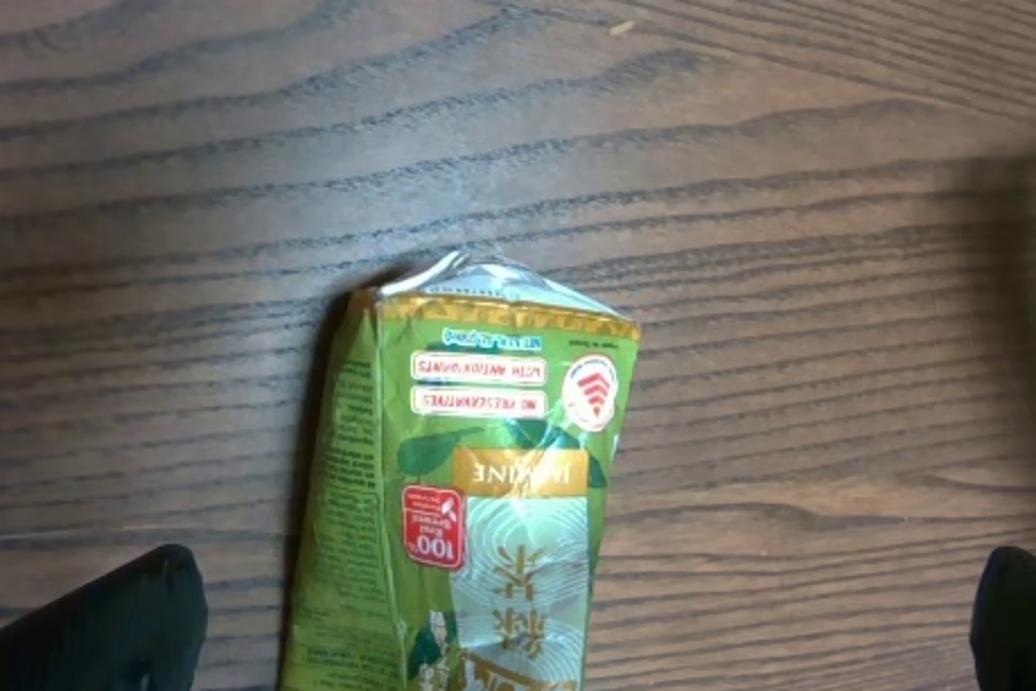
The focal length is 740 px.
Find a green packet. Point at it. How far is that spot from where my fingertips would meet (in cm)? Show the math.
Where the fingertips would meet: pixel (569, 589), depth ≈ 9.5 cm
Green packet: pixel (479, 375), depth ≈ 13.1 cm
Forward = object depth - fingertip depth = 13.1 - 9.5 = 3.6 cm
Right of the fingertips ≈ -1.6 cm
Down from the fingertips ≈ -2.5 cm
Total distance = √(forward² + right² + down²) = √(3.6² + (-1.6)² + (-2.5)²) = 4.7 cm
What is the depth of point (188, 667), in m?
0.093
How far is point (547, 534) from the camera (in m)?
0.133
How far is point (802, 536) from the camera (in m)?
0.223
